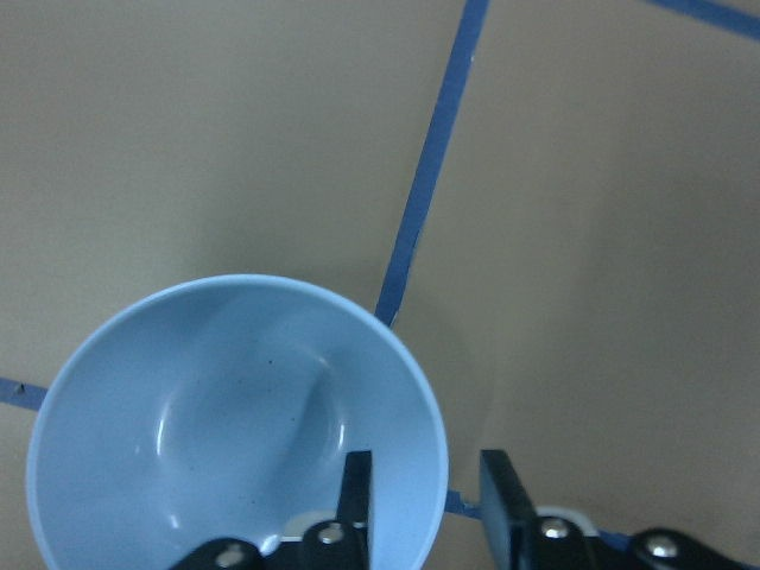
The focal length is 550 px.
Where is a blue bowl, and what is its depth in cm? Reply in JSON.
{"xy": [204, 418], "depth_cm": 22.4}
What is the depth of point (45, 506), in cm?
17.7
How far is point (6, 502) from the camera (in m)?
0.230
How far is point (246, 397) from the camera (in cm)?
22.5
